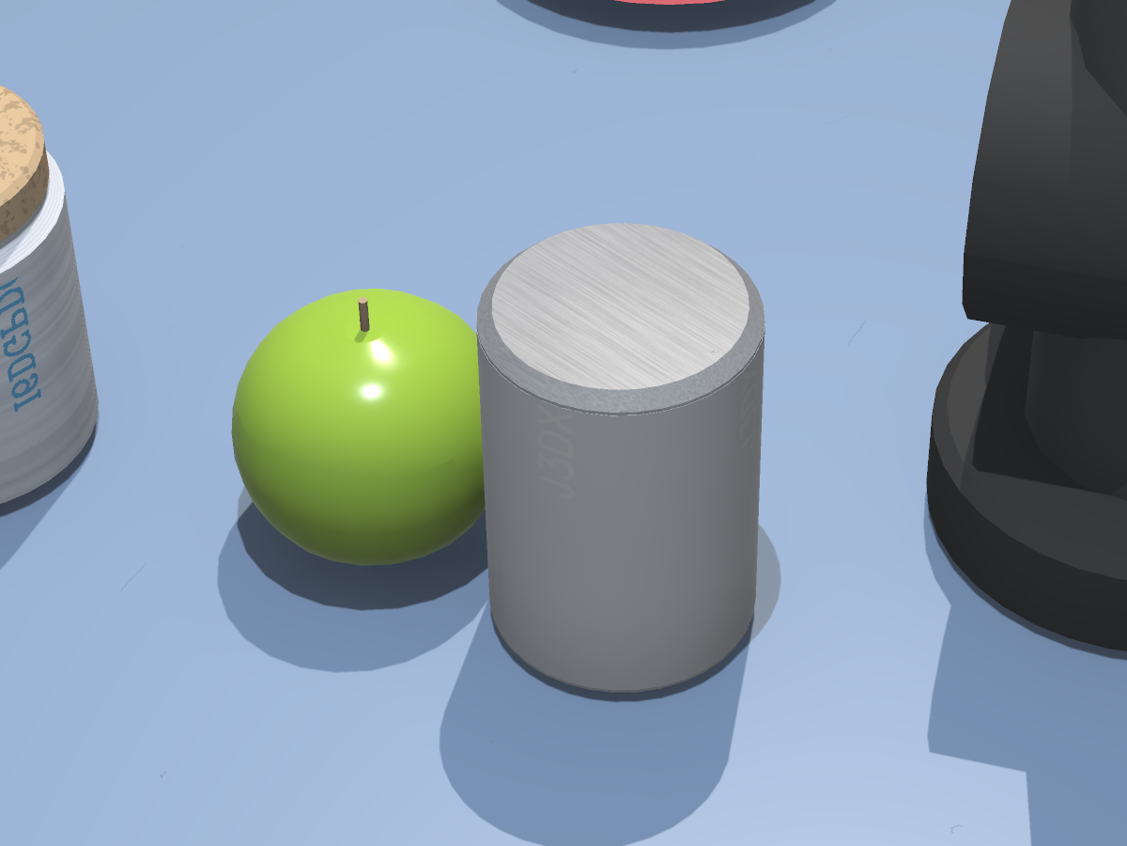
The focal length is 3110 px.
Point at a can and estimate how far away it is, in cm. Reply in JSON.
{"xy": [621, 454], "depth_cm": 78.1}
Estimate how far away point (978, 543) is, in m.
0.857
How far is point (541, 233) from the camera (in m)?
0.992
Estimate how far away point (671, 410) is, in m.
0.773
